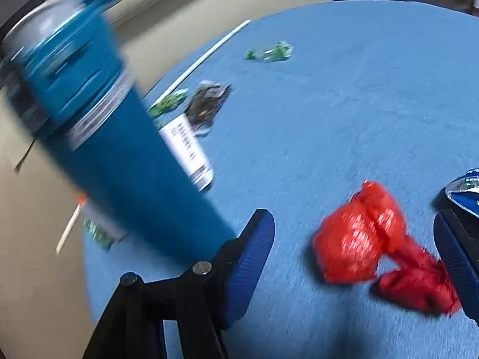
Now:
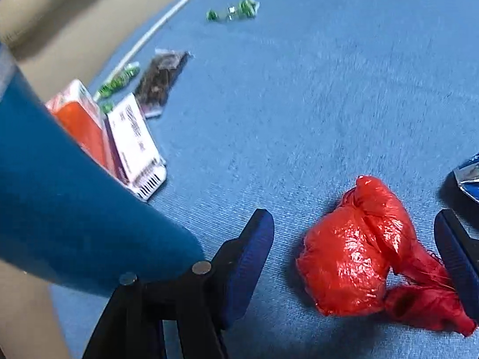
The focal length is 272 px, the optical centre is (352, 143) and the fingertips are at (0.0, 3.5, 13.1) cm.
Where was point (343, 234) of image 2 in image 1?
[348, 219]
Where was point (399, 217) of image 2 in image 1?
[391, 208]
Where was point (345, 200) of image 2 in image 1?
[353, 198]
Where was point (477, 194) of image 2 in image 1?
[462, 202]
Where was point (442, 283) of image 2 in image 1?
[429, 268]
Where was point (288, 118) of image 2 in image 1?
[312, 141]
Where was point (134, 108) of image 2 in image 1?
[185, 126]
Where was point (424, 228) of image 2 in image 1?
[418, 228]
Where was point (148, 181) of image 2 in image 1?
[198, 181]
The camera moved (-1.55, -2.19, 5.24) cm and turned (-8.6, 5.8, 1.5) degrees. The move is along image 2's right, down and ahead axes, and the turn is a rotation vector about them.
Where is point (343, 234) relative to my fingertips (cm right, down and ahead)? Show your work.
Match in image 1: (348, 219)
Lens distortion: small
With the camera's turn undone = (348, 219) rotated by (8.6, -5.8, -1.5) degrees = (322, 177)
Shift in y = 177 - 234 = -57 px
Pixels from centre = 177 - 143 = 34 px
Depth = (focal length * move down - pixels from centre * move ahead) / shift = (272 * (-2.19) - 34 * 5.24) / (-57) = (-595.68 - 178.16) / (-57) = -773.84 / (-57) = 13.6 cm
Right of the camera ≈ -0.5 cm
Down from the camera ≈ 4.7 cm
Offset = (right, down, depth) - fingertips = (-0.5, 4.7, 13.6) - (0.0, 3.5, 13.1) = (-0.5, 1.2, 0.5) cm
Is that point where the fingertips would close? maybe
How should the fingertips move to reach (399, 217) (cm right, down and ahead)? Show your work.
Match in image 1: (391, 208)
Lens distortion: small
With the camera's turn undone = (391, 208) rotated by (8.6, -5.8, -1.5) degrees = (364, 165)
Shift in y = 165 - 217 = -52 px
Pixels from centre = 165 - 143 = 22 px
Depth = (focal length * move down - pixels from centre * move ahead) / shift = (272 * (-2.19) - 22 * 5.24) / (-52) = (-595.68 - 115.28) / (-52) = -710.96 / (-52) = 13.7 cm
Right of the camera ≈ 2.5 cm
Down from the camera ≈ 3.9 cm
Offset = (right, down, depth) - fingertips = (2.5, 3.9, 13.7) - (0.0, 3.5, 13.1) = (2.5, 0.4, 0.6) cm
Is that point where the fingertips would close? maybe
